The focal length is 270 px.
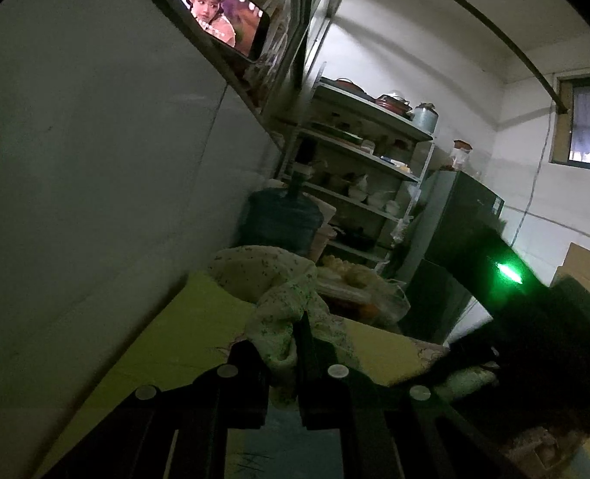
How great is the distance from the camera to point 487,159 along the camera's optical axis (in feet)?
7.021

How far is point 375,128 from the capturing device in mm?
2052

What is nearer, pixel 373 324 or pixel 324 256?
pixel 373 324

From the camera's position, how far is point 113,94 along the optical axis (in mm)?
100

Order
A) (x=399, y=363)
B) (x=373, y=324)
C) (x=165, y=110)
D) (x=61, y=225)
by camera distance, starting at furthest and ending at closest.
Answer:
(x=373, y=324)
(x=399, y=363)
(x=165, y=110)
(x=61, y=225)

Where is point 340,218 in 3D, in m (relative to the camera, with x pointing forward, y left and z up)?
(2.114, -0.362, 0.171)

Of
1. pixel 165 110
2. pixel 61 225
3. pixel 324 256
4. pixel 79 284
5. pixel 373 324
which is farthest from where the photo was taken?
pixel 324 256

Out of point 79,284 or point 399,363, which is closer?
point 79,284

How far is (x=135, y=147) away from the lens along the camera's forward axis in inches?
5.72

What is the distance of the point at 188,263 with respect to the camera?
0.379 metres

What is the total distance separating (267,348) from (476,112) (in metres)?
3.033

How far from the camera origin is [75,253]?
0.112 m

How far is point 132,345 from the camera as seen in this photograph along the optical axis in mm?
195

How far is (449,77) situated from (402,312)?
2400mm

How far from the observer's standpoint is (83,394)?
0.124m

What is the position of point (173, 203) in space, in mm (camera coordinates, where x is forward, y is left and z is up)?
(247, 122, 38)

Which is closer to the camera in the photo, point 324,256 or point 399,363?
point 399,363

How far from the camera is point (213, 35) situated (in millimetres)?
171

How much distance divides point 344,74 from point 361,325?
7.406 feet

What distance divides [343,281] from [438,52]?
2.514m

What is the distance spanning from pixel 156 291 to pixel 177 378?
0.115 m

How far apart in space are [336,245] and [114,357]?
1.759m

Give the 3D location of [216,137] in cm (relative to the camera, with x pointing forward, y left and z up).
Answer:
(31.0, 9.8, 13.0)
